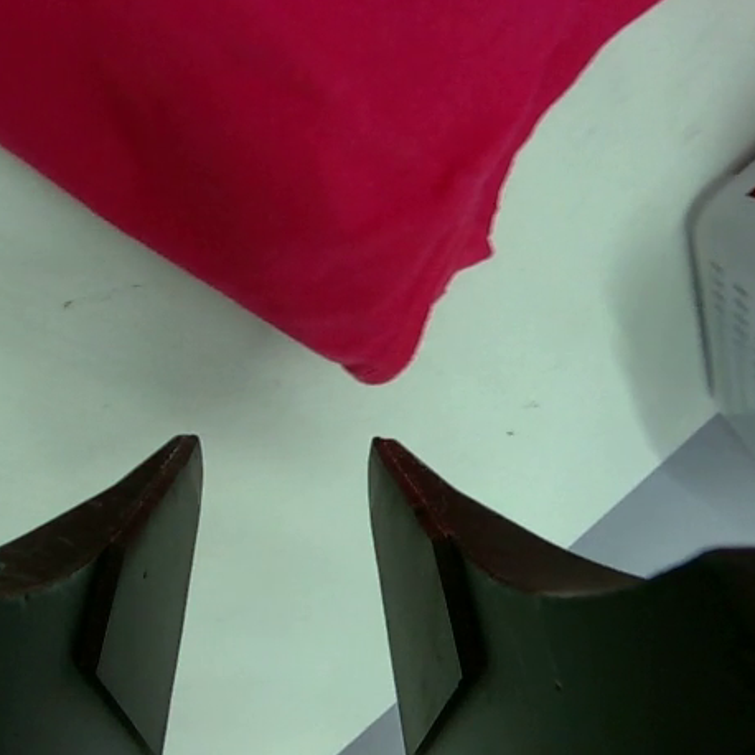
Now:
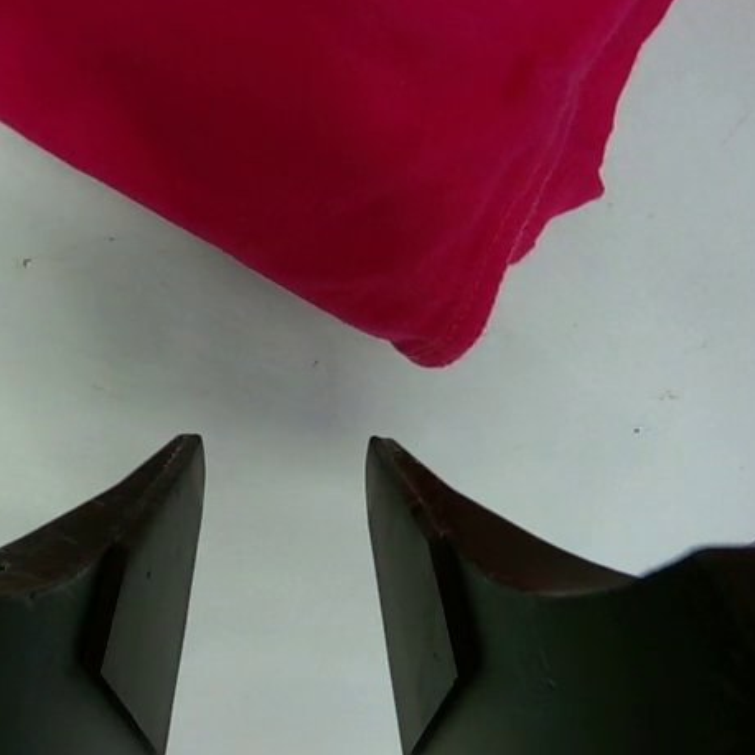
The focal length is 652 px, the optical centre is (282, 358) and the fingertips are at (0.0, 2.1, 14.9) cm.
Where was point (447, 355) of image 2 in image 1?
[387, 375]
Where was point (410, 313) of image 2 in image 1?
[364, 344]
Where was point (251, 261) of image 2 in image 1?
[248, 304]
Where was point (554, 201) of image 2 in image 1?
[460, 261]
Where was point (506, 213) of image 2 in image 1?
[433, 273]
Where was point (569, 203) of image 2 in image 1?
[469, 262]
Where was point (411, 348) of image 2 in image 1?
[360, 370]
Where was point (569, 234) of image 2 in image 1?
[467, 283]
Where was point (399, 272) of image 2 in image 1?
[358, 314]
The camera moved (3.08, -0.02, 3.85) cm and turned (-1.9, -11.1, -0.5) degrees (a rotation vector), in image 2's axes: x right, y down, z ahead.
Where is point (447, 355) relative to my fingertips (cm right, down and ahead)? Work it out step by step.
Same point in image 1: (387, 375)
Lens distortion: small
Corrected for the turn = (387, 375) rotated by (1.9, 11.1, 0.5) degrees = (522, 355)
Disparity in x = 522 - 447 = 75 px
Pixels from centre = 522 - 282 = 240 px
Depth = (focal length * move right - pixels from centre * move ahead) / disparity = (652 * 3.08 - 240 * 3.85) / 75 = (2008.16 - 924) / 75 = 1084.16 / 75 = 14.5 cm
Right of the camera = (x - centre x) * depth / focal length = (447 - 282) * 14.5 / 652 = 3.7 cm
Down from the camera = (y - centre y) * depth / focal length = (355 - 358) * 14.5 / 652 = -0.1 cm
From the fingertips = (right, down, depth) - fingertips = (3.7, -0.1, 14.5) - (0.0, 2.1, 14.9) = (3.7, -2.2, -0.4) cm
Between the fingers? maybe
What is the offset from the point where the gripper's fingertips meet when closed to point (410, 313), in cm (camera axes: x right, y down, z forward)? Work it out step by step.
Same point in image 1: (364, 344)
Lens distortion: small
Corrected for the turn = (364, 344) rotated by (1.9, 11.1, 0.5) degrees = (498, 322)
Disparity in x = 498 - 410 = 88 px
Pixels from centre = 498 - 282 = 216 px
Depth = (focal length * move right - pixels from centre * move ahead) / disparity = (652 * 3.08 - 216 * 3.85) / 88 = (2008.16 - 831.6) / 88 = 1176.56 / 88 = 13.4 cm
Right of the camera = (x - centre x) * depth / focal length = (410 - 282) * 13.4 / 652 = 2.6 cm
Down from the camera = (y - centre y) * depth / focal length = (313 - 358) * 13.4 / 652 = -0.9 cm
From the fingertips = (right, down, depth) - fingertips = (2.6, -0.9, 13.4) - (0.0, 2.1, 14.9) = (2.6, -3.0, -1.5) cm
Between the fingers? no
